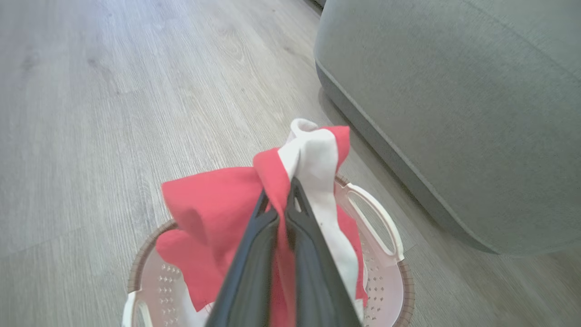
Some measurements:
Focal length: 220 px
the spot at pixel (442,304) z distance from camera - 398 mm.
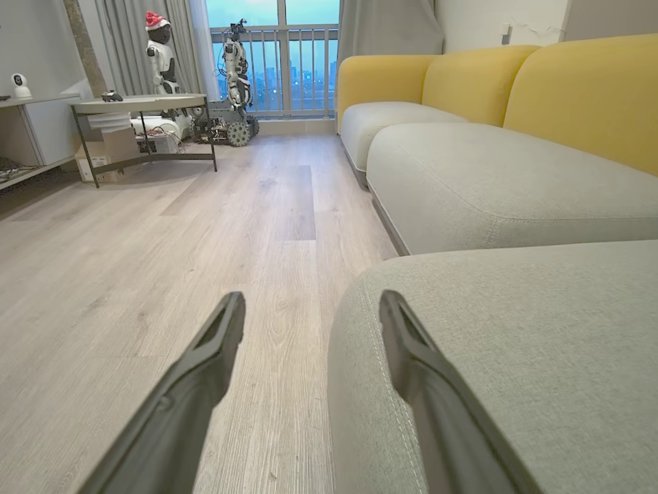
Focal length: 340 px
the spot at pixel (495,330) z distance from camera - 340 mm.
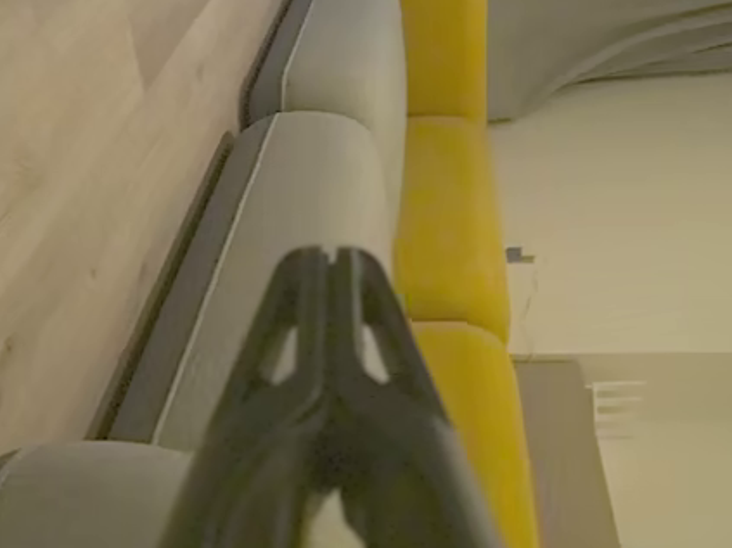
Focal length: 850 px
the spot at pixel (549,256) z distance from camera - 2976 mm.
